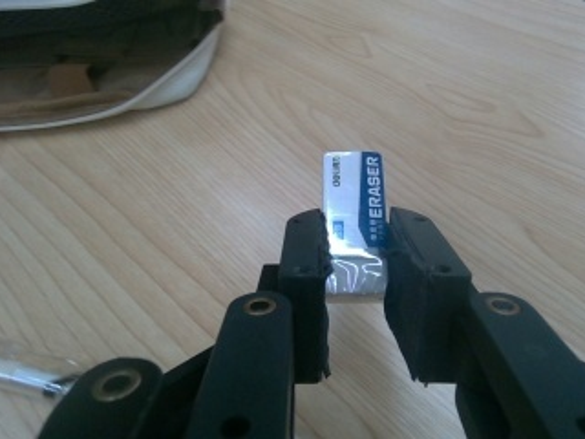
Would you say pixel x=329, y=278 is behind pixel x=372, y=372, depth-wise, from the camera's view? Nope
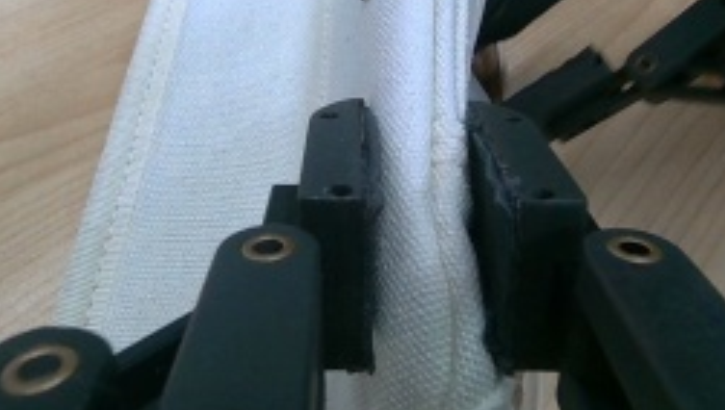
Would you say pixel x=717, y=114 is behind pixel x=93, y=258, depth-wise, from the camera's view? Yep
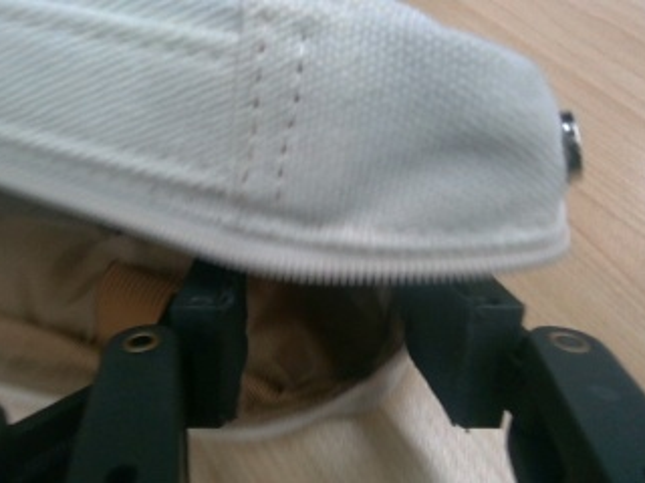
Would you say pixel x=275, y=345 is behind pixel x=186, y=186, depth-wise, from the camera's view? Yep
